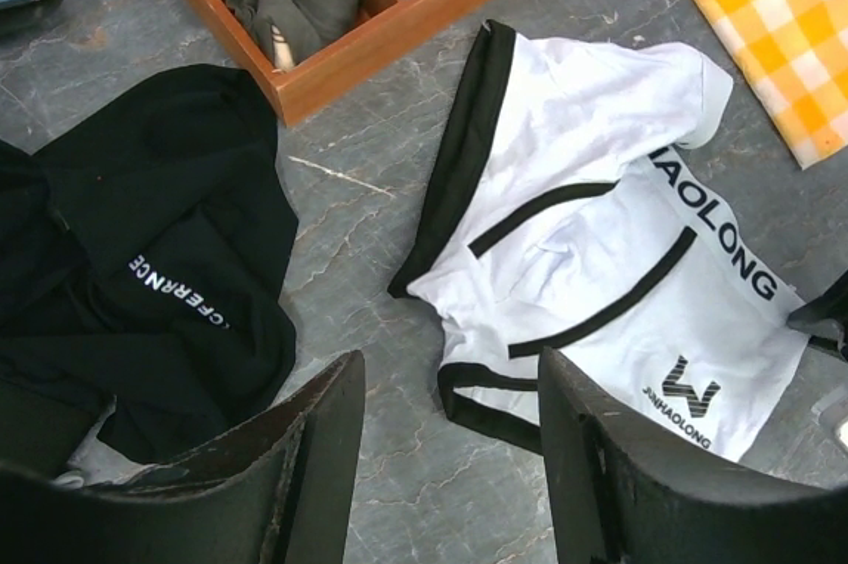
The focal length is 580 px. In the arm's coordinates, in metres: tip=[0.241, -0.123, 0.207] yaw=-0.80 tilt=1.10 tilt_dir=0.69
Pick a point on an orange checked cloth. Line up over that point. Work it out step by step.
Orange checked cloth: at (822, 36)
Spot straight below the gripper: (404, 395)
Offset right in the image ≈ 0.303 m
Offset up in the image ≈ 0.263 m
Image right, in the arm's axes = (cos(yaw), sin(yaw)) = (cos(-0.80), sin(-0.80)) = (0.697, -0.717)
Image up, in the arm's axes = (-sin(yaw), cos(yaw)) = (0.717, 0.697)
Move = offset right · image right + offset up · image up = 0.303 · (0.697, -0.717) + 0.263 · (0.717, 0.697) = (0.400, -0.034) m
Target = tip + move = (0.241, -0.123) + (0.400, -0.034) = (0.641, -0.157) m
Distance to move = √(0.400² + (-0.034)²) = 0.401 m
Lined up before the move (within 0.02 m)? 0.401 ≥ 0.02, so no
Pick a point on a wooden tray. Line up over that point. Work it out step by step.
Wooden tray: at (395, 24)
Spot straight below the gripper: (404, 395)
Offset right in the image ≈ -0.012 m
Offset up in the image ≈ 0.210 m
Image right, in the arm's axes = (cos(yaw), sin(yaw)) = (cos(-0.80), sin(-0.80)) = (0.697, -0.717)
Image up, in the arm's axes = (-sin(yaw), cos(yaw)) = (0.717, 0.697)
Move = offset right · image right + offset up · image up = -0.012 · (0.697, -0.717) + 0.210 · (0.717, 0.697) = (0.142, 0.155) m
Target = tip + move = (0.241, -0.123) + (0.142, 0.155) = (0.383, 0.032) m
Distance to move = √(0.142² + 0.155²) = 0.210 m
Lined up before the move (within 0.02 m)? 0.210 ≥ 0.02, so no
